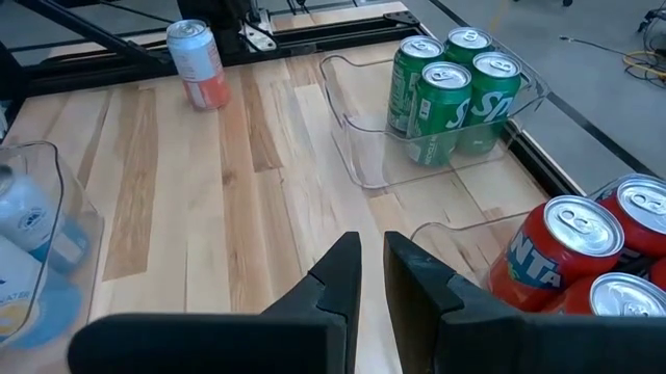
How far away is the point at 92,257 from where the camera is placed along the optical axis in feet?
1.250

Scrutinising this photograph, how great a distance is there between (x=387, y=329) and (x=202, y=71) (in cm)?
43.4

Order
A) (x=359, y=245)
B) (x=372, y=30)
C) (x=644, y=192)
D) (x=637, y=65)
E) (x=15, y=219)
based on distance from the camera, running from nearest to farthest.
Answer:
(x=359, y=245)
(x=644, y=192)
(x=15, y=219)
(x=372, y=30)
(x=637, y=65)

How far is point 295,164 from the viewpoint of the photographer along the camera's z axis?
1.546ft

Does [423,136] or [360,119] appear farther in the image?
[360,119]

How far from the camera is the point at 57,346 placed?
320mm

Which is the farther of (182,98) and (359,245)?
(182,98)

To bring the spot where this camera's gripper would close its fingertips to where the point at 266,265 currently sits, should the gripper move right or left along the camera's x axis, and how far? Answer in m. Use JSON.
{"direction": "left", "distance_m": 0.089}

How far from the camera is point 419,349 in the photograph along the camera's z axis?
0.072 m

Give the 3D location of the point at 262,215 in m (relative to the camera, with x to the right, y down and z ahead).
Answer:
(-0.092, 0.031, 0.415)

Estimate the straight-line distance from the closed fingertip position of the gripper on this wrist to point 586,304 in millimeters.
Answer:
192

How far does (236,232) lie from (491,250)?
0.962ft

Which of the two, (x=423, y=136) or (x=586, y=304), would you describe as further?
(x=423, y=136)

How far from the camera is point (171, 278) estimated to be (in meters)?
0.363

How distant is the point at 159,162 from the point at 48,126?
225 millimetres

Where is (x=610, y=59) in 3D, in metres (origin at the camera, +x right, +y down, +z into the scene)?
(1.887, -0.908, 2.334)

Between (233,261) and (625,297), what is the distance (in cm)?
34.0

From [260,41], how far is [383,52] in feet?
0.785

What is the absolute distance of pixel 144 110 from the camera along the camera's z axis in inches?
21.92

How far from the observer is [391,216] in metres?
0.412

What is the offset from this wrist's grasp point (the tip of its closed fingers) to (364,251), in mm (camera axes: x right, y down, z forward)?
(19, 51, 272)

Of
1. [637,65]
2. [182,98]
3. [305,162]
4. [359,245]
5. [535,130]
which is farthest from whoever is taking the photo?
[637,65]

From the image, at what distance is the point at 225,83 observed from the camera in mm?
550

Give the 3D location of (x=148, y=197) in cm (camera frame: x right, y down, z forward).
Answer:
(-24.6, 1.0, 43.7)

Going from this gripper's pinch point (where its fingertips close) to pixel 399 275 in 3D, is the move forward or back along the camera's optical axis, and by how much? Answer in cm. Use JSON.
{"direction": "back", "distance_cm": 2.5}

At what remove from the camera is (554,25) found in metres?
2.689
